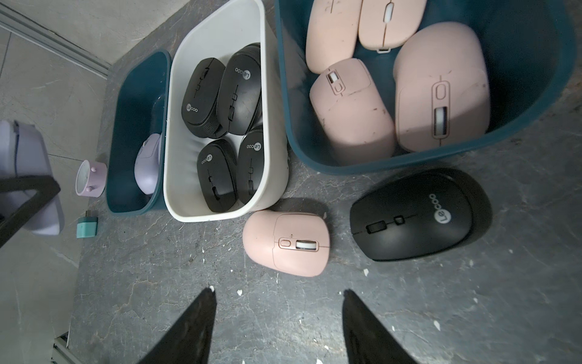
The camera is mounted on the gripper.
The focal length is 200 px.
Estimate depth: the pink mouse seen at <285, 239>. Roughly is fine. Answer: about 8in
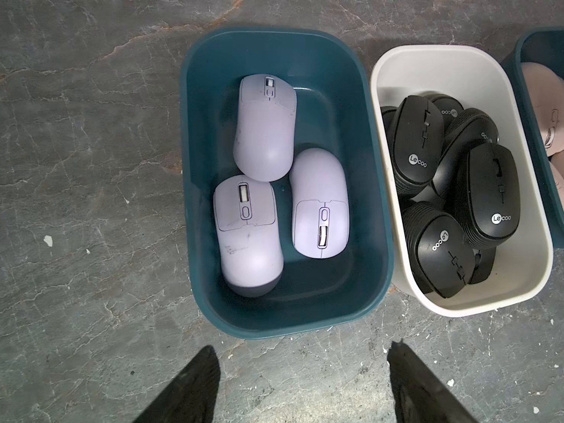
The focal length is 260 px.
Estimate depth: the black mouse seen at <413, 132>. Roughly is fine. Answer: about 10in
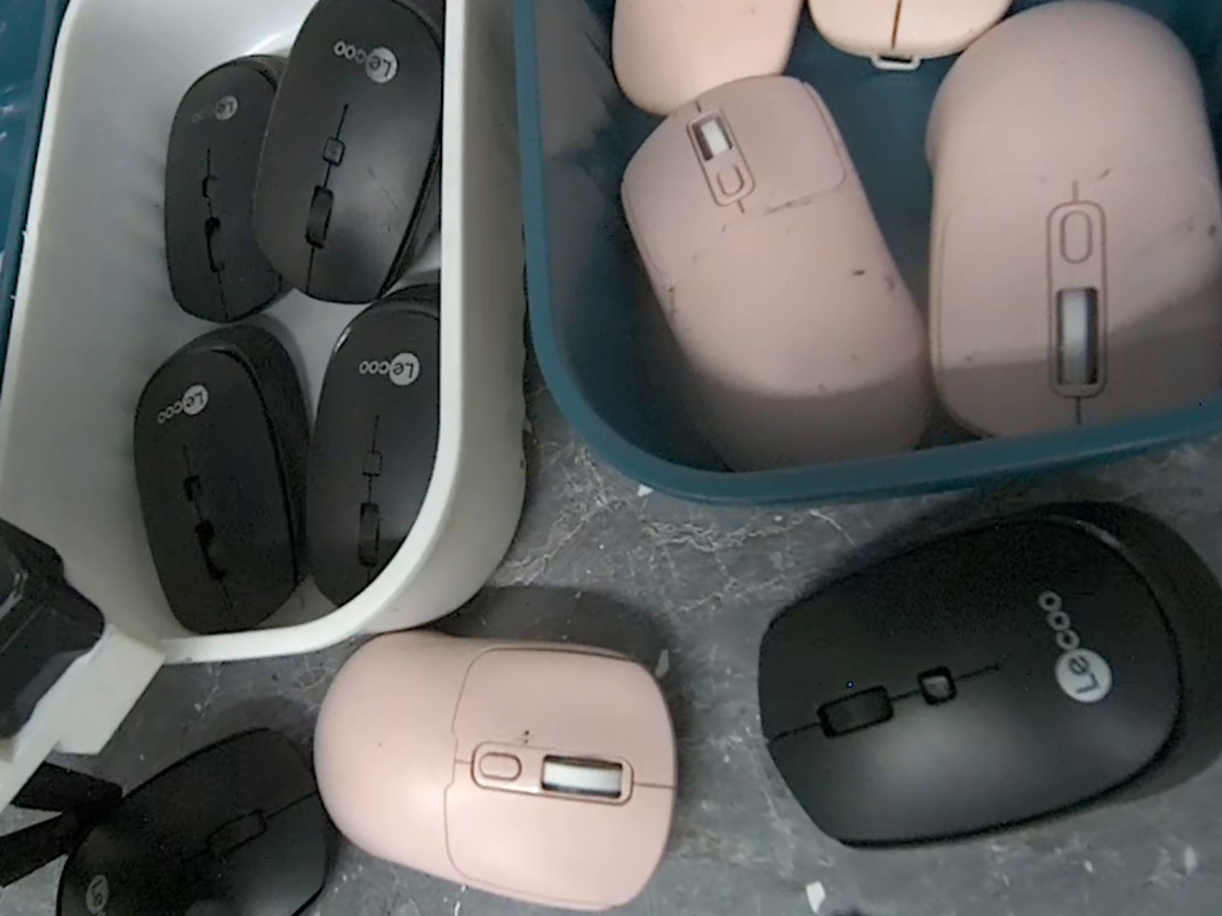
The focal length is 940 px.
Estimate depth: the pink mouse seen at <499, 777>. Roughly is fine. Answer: about 9in
